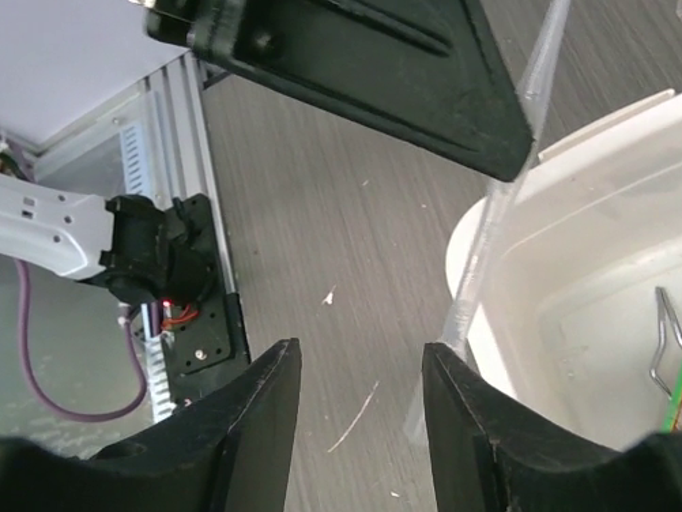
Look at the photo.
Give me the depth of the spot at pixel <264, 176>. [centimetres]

About 60.4 cm.

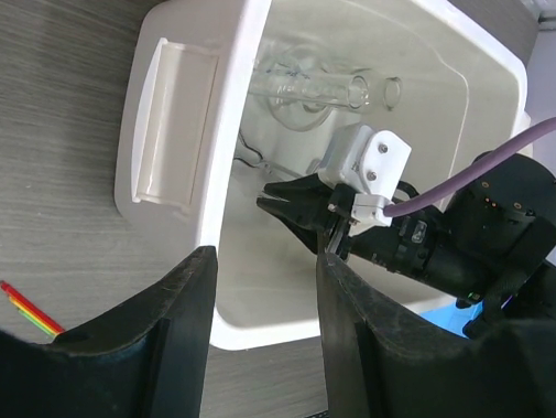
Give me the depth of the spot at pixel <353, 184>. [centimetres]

About 28.9 cm.

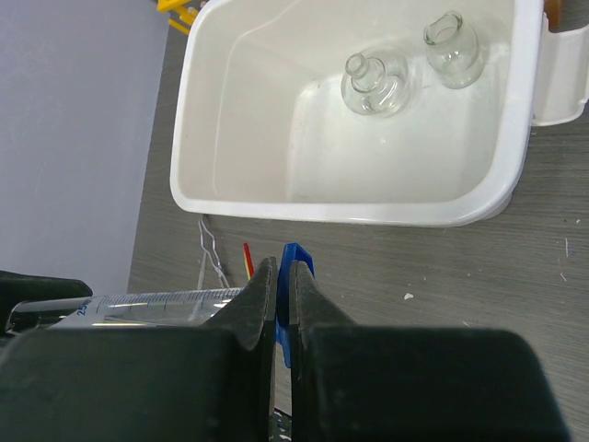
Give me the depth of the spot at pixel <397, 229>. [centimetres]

About 41.8 cm.

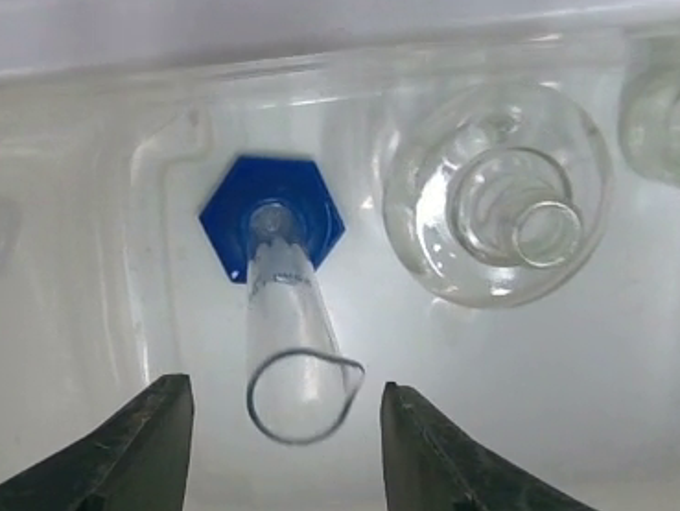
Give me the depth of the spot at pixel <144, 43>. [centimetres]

About 10.9 cm.

